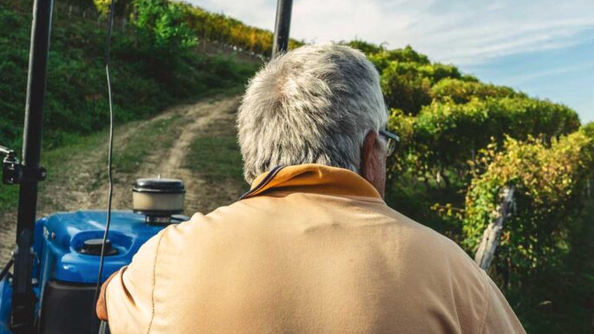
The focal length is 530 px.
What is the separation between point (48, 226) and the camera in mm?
2286

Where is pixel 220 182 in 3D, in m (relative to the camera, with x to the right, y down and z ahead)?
(-1.57, 0.32, 11.13)

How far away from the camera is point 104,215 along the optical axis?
2465mm

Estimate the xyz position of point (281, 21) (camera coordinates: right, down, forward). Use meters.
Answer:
(-0.06, -0.59, 2.16)

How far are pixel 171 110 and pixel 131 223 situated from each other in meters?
15.4

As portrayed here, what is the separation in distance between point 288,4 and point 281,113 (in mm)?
931

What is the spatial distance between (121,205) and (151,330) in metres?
8.63

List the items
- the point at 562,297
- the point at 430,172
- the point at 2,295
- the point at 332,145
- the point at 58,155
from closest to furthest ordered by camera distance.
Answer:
the point at 332,145 < the point at 2,295 < the point at 562,297 < the point at 58,155 < the point at 430,172

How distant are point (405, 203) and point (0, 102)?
9.27 meters

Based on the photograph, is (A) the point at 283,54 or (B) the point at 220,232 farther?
(A) the point at 283,54

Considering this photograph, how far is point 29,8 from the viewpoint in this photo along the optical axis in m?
18.0

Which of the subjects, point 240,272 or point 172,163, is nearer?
point 240,272

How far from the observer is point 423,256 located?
1111 millimetres

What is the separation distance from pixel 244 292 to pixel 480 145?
46.5ft

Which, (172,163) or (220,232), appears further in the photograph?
(172,163)

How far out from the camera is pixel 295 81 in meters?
1.39

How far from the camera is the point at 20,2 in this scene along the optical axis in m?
18.0

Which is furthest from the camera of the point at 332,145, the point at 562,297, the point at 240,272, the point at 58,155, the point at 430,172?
the point at 430,172

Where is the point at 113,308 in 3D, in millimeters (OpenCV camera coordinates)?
(-457, 352, 1363)

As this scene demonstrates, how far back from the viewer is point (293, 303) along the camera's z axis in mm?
1073

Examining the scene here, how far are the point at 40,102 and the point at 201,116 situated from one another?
14857 millimetres

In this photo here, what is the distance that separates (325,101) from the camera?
4.44 ft

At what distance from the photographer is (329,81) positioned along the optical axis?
137 cm
